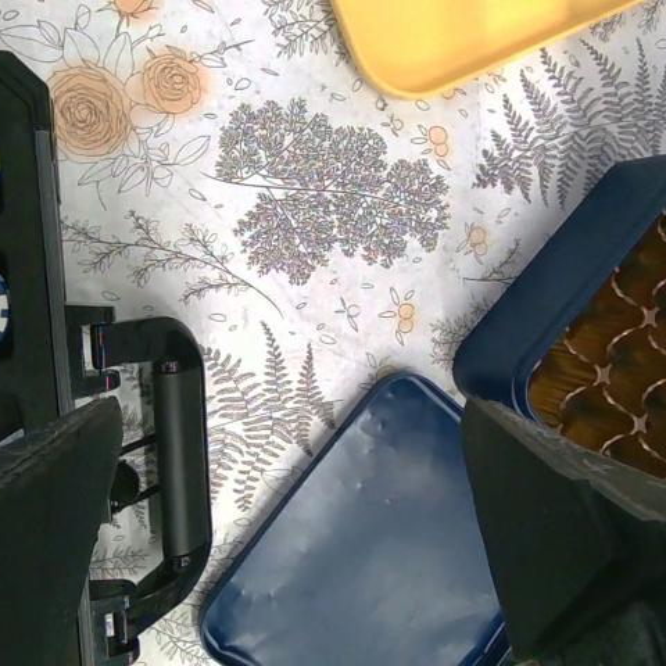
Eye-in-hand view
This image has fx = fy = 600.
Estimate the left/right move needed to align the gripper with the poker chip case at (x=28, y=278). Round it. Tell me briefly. Maybe 0.10 m left.
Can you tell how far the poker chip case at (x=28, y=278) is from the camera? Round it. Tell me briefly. About 0.22 m.
